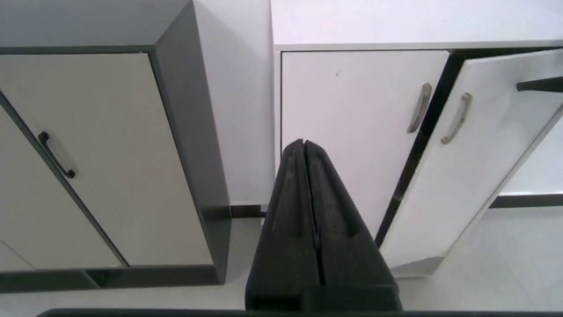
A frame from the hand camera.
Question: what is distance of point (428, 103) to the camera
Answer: About 481 millimeters.

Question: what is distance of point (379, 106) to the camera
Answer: About 483 millimeters.

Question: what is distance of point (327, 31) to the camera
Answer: About 449 millimeters.

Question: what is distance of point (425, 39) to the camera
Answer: About 424 millimeters.

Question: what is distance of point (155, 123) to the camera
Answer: About 497 millimeters.

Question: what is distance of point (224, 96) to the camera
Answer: About 777 millimeters.

